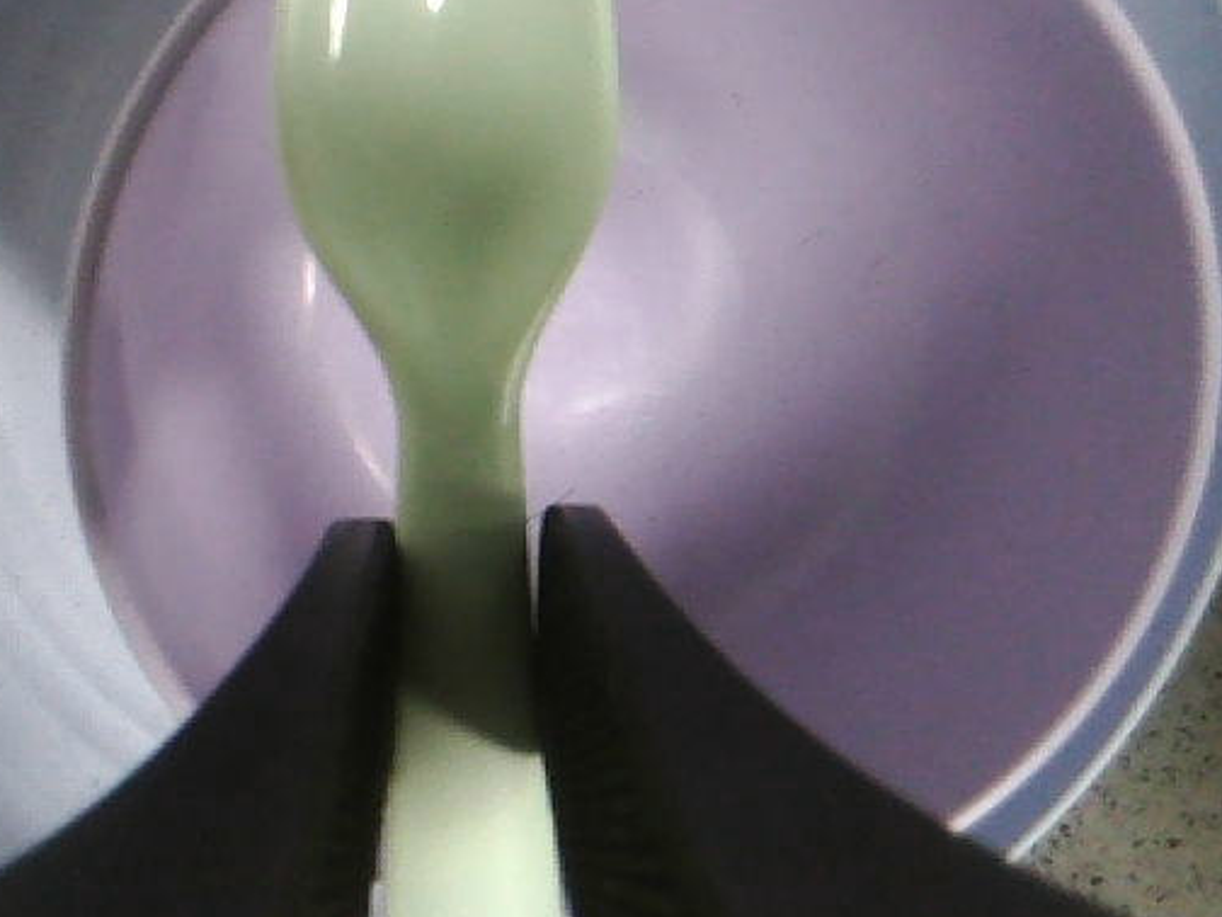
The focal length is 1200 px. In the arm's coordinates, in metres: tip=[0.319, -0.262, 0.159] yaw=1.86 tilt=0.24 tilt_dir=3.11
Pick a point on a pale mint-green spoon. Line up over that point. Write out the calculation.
Pale mint-green spoon: pixel (447, 49)
Where the gripper would land: (467, 594)
Gap right in the image ≈ -0.003 m
Gap up in the image ≈ 0.053 m
Image right, in the arm's axes = (cos(yaw), sin(yaw)) = (cos(1.86), sin(1.86)) = (-0.285, 0.958)
Image up, in the arm's axes = (-sin(yaw), cos(yaw)) = (-0.958, -0.285)
Move = gap right · image right + gap up · image up = -0.003 · (-0.285, 0.958) + 0.053 · (-0.958, -0.285) = (-0.050, -0.018) m
Target = tip + move = (0.319, -0.262) + (-0.050, -0.018) = (0.269, -0.280) m
Distance to move = √((-0.050)² + (-0.018)²) = 0.053 m
Lined up before moving (within 0.02 m)? 0.053 ≥ 0.02, so no
